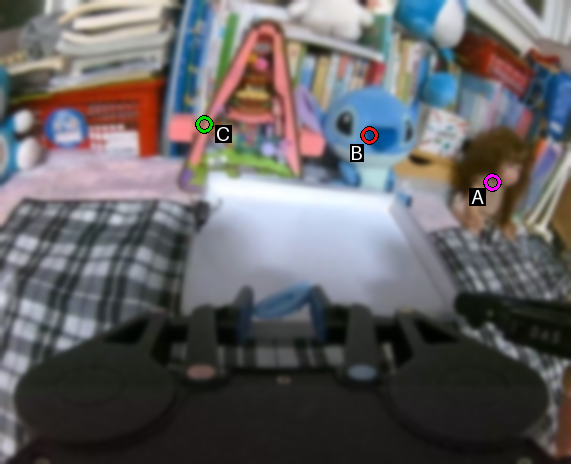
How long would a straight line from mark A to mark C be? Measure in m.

About 0.555 m.

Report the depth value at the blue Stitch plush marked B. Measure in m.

About 0.350 m.

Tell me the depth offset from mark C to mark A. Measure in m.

About 0.130 m.

